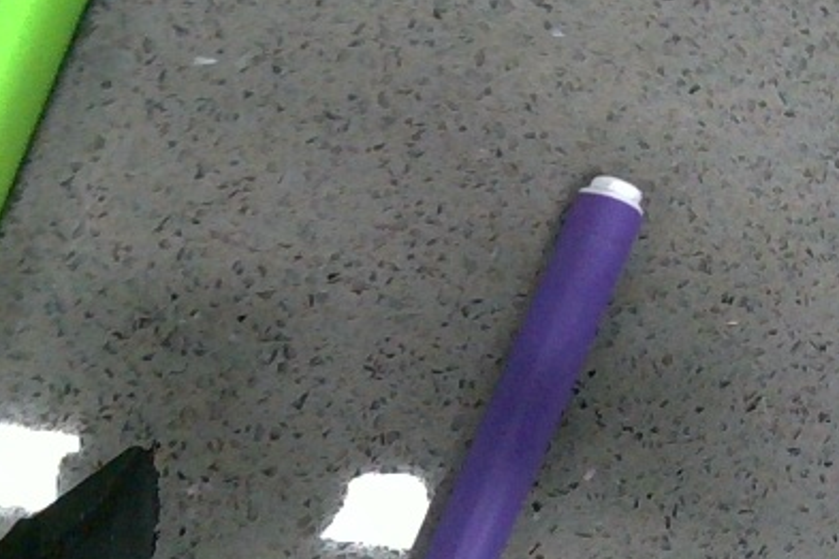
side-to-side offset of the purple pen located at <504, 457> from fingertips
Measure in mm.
Right by 8 millimeters.
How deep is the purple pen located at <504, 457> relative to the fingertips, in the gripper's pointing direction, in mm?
Roughly 59 millimeters.
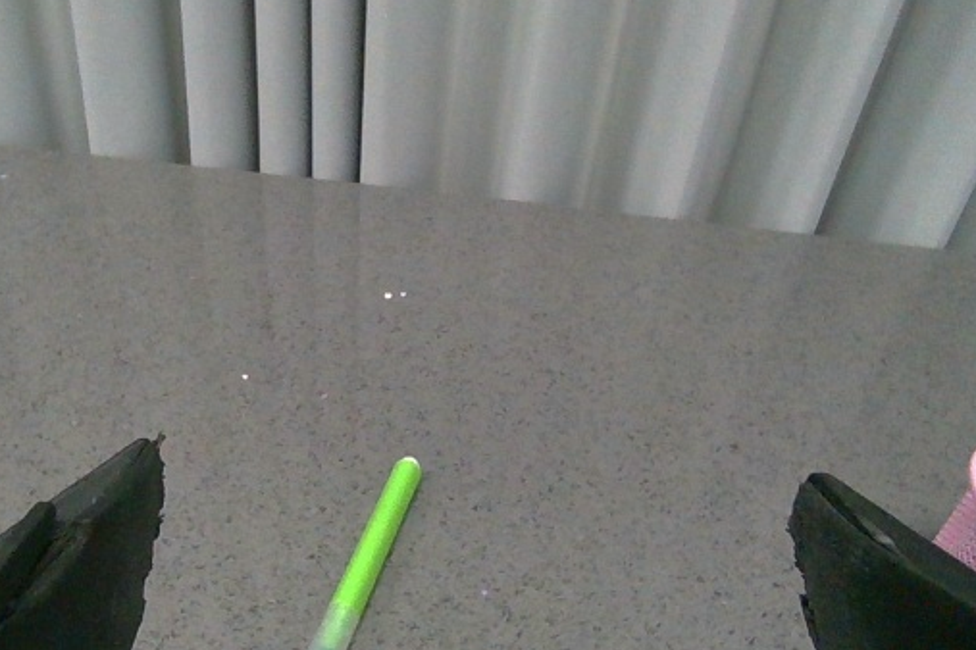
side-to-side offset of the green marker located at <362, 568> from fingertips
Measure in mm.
Left by 28 millimeters.
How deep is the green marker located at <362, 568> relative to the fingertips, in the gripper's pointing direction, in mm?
Roughly 169 millimeters.
